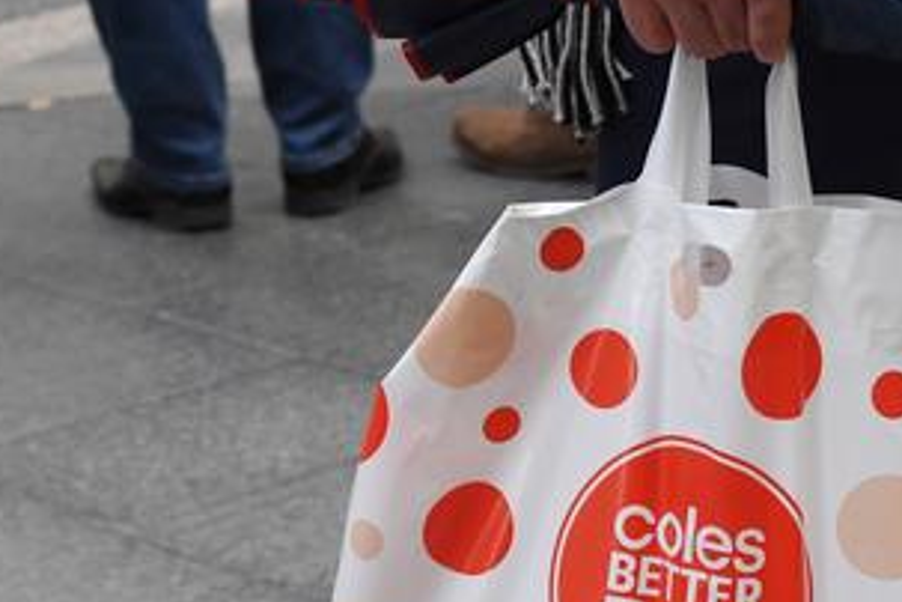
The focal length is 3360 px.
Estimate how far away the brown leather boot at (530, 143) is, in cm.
623.8
